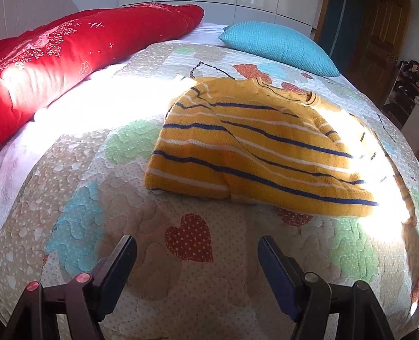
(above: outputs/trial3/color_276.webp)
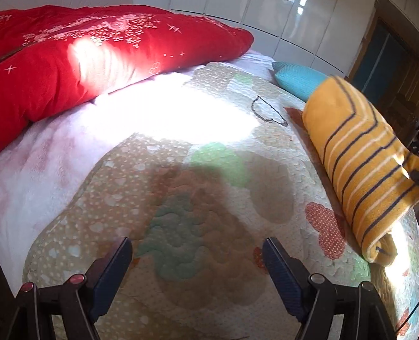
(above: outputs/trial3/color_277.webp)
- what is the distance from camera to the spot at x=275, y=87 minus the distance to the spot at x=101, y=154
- approx. 37.6cm
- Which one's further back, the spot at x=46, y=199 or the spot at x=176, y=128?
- the spot at x=176, y=128
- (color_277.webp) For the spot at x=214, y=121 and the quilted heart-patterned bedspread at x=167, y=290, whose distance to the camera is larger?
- the spot at x=214, y=121
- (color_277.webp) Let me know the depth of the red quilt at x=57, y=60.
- approx. 19.6cm
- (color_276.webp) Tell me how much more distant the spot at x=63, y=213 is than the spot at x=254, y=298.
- approx. 2.1cm
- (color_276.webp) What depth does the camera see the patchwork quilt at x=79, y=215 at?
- approx. 15.1cm
